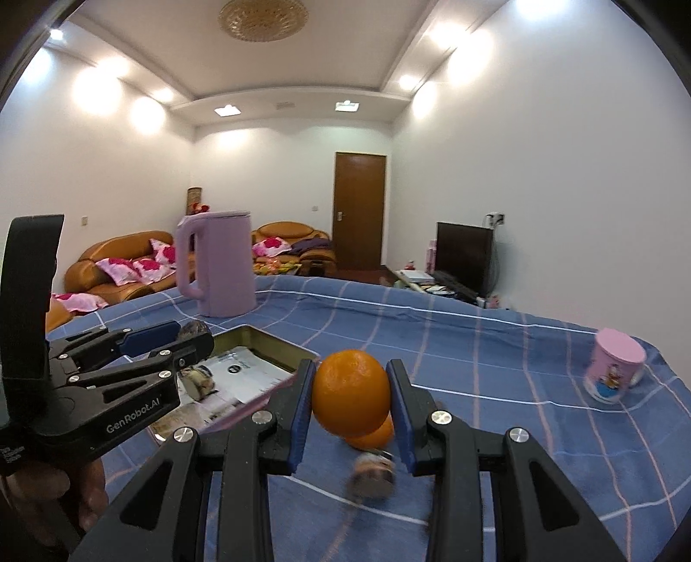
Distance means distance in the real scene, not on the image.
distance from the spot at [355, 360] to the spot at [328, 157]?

462.1 centimeters

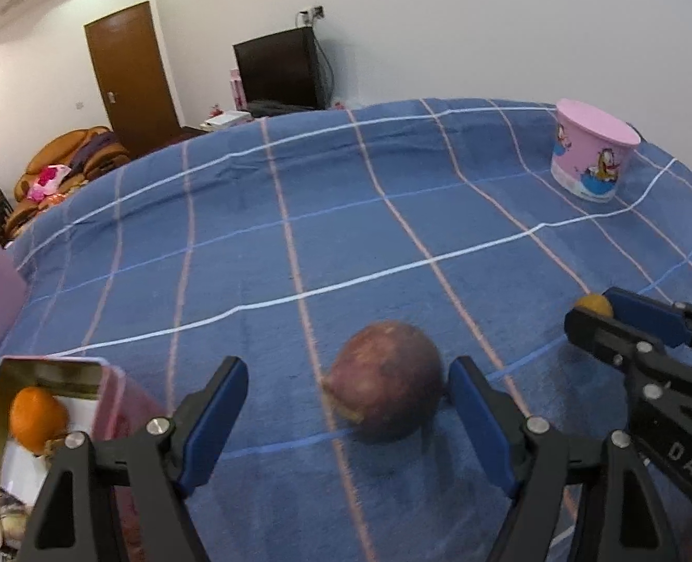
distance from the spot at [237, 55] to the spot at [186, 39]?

158.2 centimeters

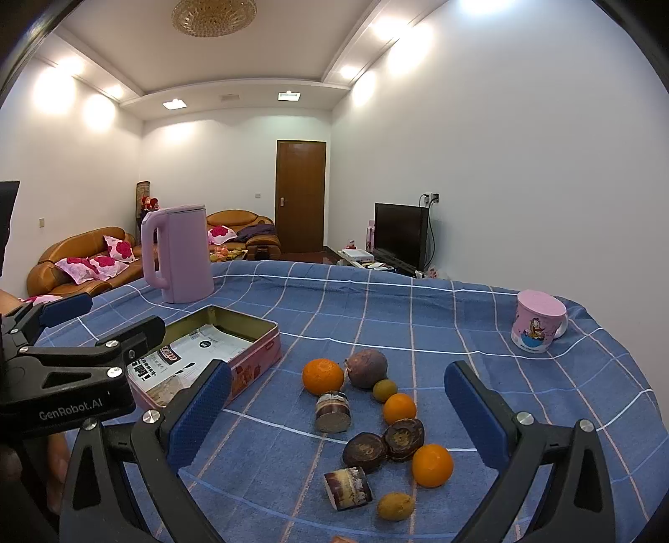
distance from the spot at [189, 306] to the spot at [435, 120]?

190.7 centimeters

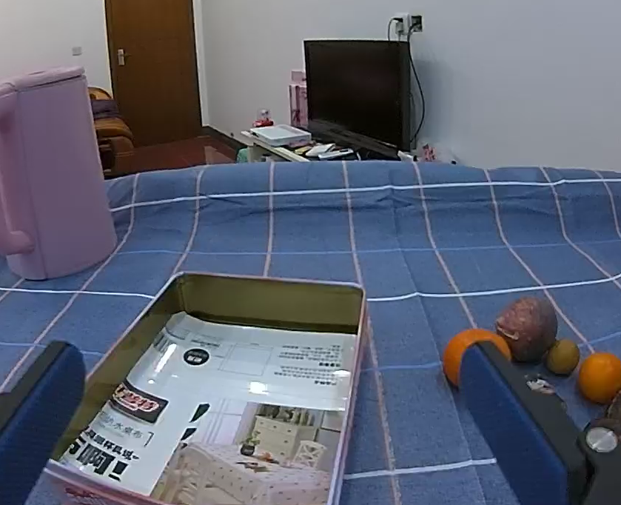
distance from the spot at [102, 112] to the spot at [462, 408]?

365.3 centimeters

